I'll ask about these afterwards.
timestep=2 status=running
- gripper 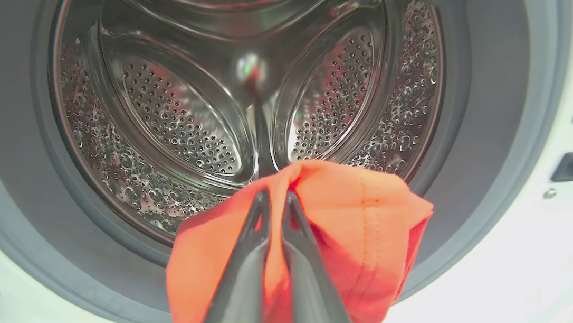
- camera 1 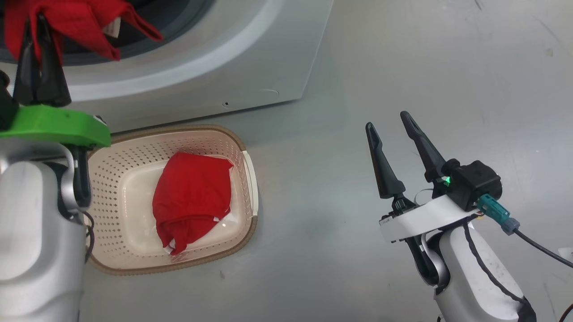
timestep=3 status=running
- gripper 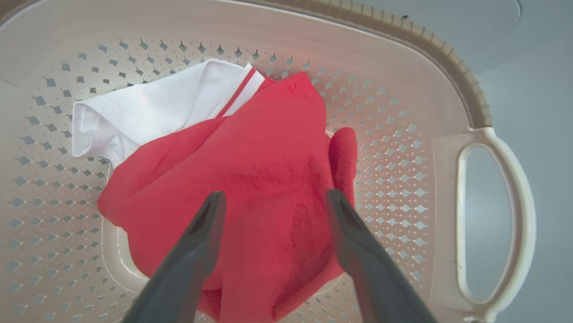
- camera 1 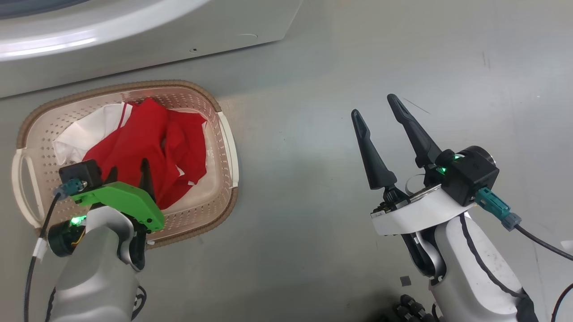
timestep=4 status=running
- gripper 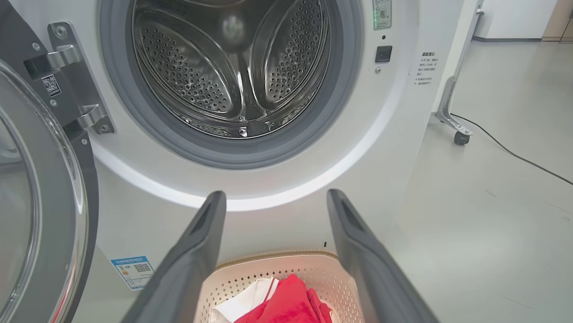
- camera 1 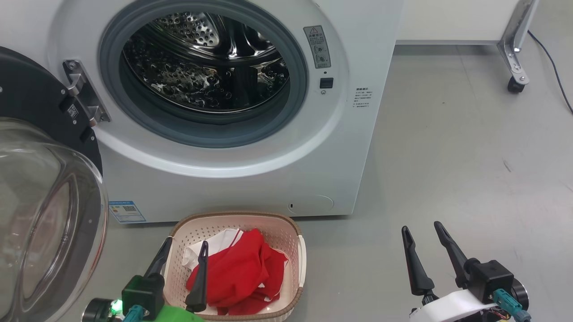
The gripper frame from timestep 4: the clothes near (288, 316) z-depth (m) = 0.384
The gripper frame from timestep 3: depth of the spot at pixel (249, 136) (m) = 0.124
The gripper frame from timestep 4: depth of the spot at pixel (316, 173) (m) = 0.432
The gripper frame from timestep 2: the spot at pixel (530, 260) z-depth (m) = 0.181
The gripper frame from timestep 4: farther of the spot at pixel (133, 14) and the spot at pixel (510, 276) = spot at pixel (510, 276)
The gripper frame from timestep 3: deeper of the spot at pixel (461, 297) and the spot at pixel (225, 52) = spot at pixel (225, 52)
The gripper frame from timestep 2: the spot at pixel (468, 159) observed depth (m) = 0.146
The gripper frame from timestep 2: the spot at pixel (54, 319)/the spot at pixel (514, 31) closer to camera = spot at pixel (514, 31)
